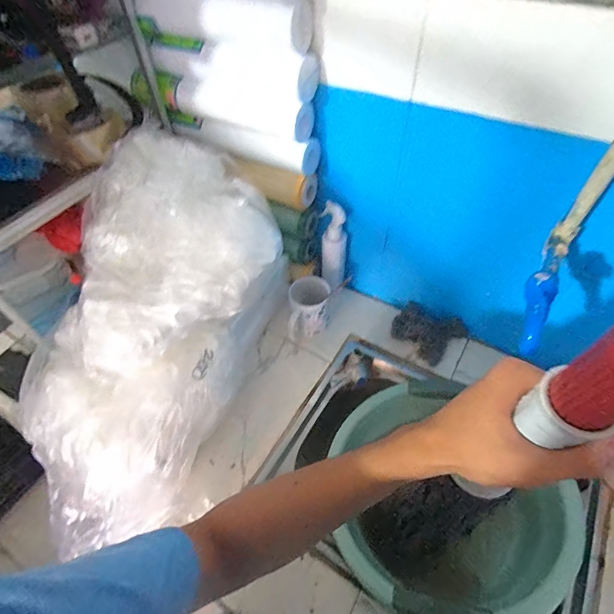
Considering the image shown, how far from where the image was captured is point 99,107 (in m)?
0.604

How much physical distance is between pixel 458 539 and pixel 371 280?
0.483m

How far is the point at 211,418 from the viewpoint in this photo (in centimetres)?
58.1

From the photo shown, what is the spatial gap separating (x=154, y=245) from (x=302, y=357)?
0.368 meters

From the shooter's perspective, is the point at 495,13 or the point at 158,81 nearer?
the point at 495,13

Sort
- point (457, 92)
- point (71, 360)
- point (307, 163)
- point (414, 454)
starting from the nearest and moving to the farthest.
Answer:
1. point (414, 454)
2. point (457, 92)
3. point (71, 360)
4. point (307, 163)

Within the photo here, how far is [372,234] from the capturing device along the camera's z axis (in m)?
0.750

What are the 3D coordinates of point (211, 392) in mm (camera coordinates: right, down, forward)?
(-143, 129, 570)

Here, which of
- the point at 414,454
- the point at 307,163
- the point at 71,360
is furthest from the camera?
the point at 307,163

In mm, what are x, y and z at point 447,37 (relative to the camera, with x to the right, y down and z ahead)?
(174, -331, 469)

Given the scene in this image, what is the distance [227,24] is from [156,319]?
45.1 cm

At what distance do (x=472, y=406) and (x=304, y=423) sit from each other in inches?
18.88

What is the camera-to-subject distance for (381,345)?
2.580 ft

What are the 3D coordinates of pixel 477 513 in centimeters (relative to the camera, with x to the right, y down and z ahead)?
(23.3, 28.2, 52.1)

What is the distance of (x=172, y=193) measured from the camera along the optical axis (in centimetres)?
55.3

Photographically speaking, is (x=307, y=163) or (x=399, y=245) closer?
(x=307, y=163)

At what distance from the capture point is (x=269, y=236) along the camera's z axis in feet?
1.870

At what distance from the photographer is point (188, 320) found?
540 mm

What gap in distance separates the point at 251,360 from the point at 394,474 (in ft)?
1.708

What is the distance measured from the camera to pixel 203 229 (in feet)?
1.724

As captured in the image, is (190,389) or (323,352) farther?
(323,352)

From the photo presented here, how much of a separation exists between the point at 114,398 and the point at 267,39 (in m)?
0.603

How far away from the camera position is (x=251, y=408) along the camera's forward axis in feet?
2.314
